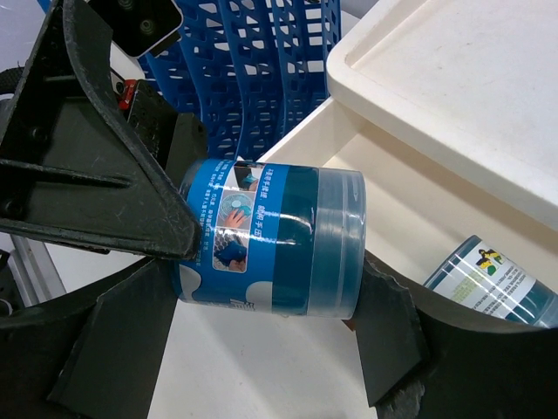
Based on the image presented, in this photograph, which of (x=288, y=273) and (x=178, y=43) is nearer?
(x=288, y=273)

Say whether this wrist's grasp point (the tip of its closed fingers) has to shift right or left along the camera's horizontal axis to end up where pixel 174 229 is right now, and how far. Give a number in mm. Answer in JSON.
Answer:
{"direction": "left", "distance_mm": 28}

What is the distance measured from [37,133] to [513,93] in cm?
27.1

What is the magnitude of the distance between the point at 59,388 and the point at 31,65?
0.396 feet

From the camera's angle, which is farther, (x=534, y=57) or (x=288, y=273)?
(x=534, y=57)

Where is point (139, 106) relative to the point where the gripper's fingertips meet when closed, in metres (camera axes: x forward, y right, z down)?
(0.041, -0.072, -0.077)

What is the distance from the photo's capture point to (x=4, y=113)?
0.408ft

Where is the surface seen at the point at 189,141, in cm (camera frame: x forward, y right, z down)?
(21.6, -5.7, -4.6)

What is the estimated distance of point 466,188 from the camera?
280 mm

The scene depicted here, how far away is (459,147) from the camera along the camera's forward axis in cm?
20.6

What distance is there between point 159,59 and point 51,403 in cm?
44.1

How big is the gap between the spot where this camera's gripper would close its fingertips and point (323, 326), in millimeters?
292

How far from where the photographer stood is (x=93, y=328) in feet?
0.254

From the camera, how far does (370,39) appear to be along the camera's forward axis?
0.265m

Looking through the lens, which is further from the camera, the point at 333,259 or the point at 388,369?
the point at 333,259

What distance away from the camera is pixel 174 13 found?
20.1 centimetres

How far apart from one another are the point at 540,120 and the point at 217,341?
0.389m

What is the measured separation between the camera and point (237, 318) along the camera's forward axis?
435 millimetres

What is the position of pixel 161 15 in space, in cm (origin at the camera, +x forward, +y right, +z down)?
(19.8, -6.9, -11.7)

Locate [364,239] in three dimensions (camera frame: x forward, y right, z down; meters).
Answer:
(0.120, 0.030, 0.009)

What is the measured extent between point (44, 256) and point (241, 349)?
14.48 inches

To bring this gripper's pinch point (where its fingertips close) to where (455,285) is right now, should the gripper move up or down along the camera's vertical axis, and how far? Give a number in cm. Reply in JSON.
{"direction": "down", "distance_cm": 2.4}

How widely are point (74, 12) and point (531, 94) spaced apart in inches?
10.30

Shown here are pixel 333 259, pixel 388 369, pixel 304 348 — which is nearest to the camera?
pixel 388 369

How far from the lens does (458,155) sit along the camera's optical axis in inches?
8.14

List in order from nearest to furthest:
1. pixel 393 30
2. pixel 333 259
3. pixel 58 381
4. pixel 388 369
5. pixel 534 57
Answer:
pixel 58 381 → pixel 388 369 → pixel 333 259 → pixel 534 57 → pixel 393 30

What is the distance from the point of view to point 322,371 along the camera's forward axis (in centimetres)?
38.8
